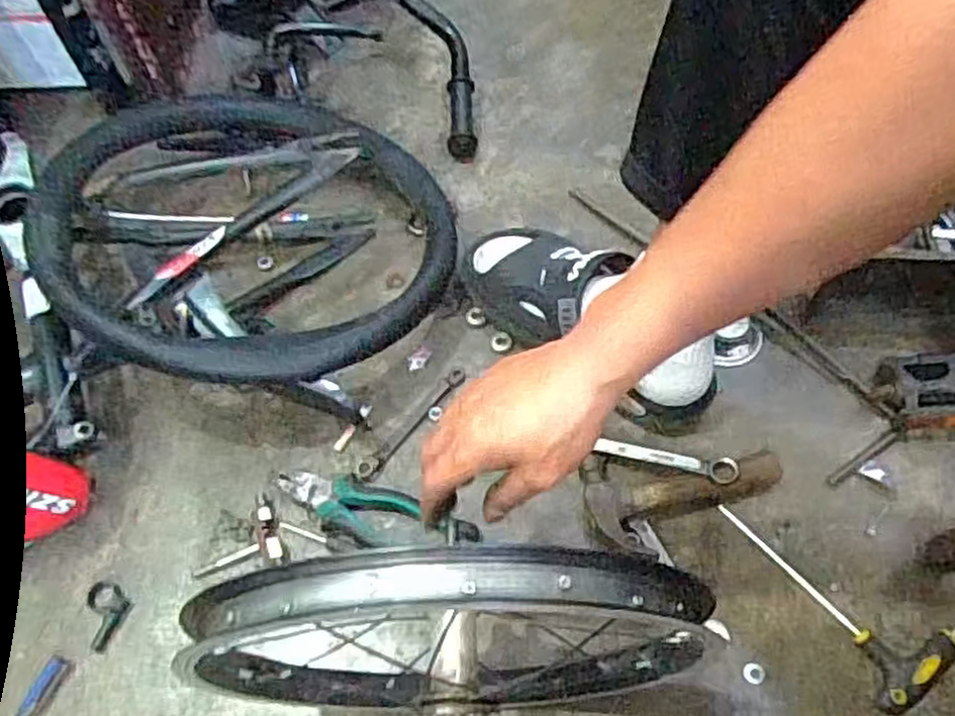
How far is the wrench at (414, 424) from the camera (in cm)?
70.2
